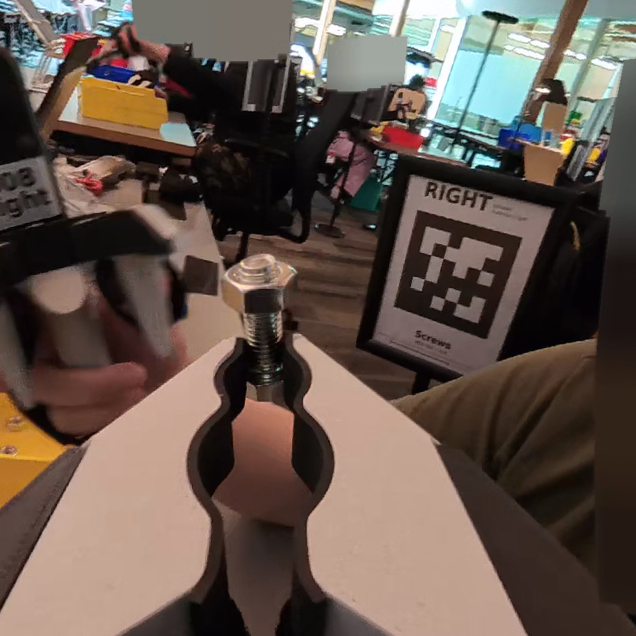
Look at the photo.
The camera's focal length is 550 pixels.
Depth reading at the hex nut at x=258, y=294? Measure in centimetres.
=> About 12.8 centimeters.
Depth reading at the framed marker sign at x=460, y=273? Measure in centimetres.
=> About 83.2 centimeters.
Depth reading at the silver bolt at x=263, y=337? Measure in centimetres.
=> About 13.3 centimeters.
